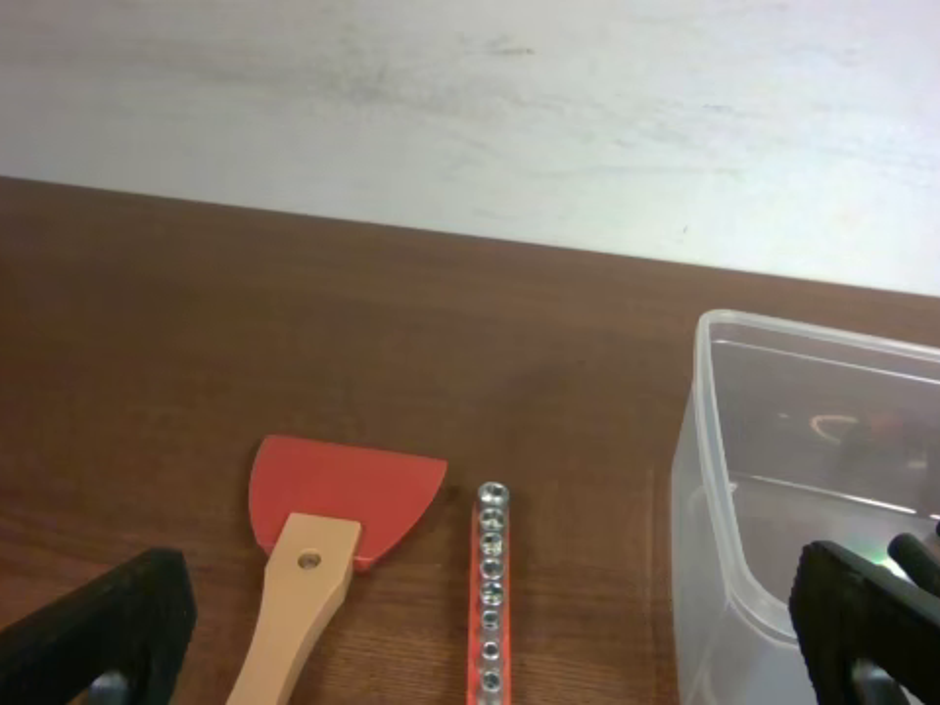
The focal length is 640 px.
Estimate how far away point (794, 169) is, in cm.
56.9
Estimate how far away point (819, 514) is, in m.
0.35
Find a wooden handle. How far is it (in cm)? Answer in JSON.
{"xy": [314, 549], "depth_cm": 27.7}
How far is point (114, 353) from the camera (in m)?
0.41
